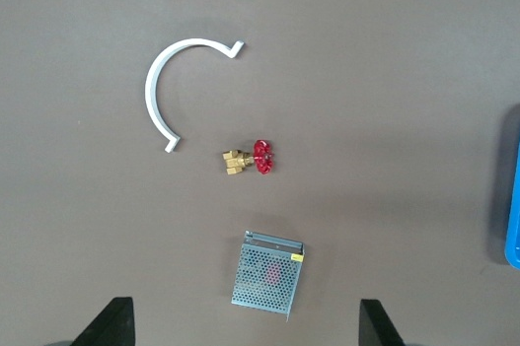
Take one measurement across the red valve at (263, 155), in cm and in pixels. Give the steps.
True size ≈ 5.1 cm
Edge pixels: (263, 140), (263, 173)
Size in the image = 173 - 140 = 33 px
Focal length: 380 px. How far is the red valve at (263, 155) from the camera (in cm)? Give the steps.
Depth = focal length * true size / size in the image = 380 * 5.1 / 33 = 58.7 cm
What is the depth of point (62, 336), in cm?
70.4
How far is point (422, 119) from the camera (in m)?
0.584
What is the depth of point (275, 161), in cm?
61.0
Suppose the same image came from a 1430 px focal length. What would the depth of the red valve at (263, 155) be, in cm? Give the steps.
Depth = focal length * true size / size in the image = 1430 * 5.1 / 33 = 221.0 cm
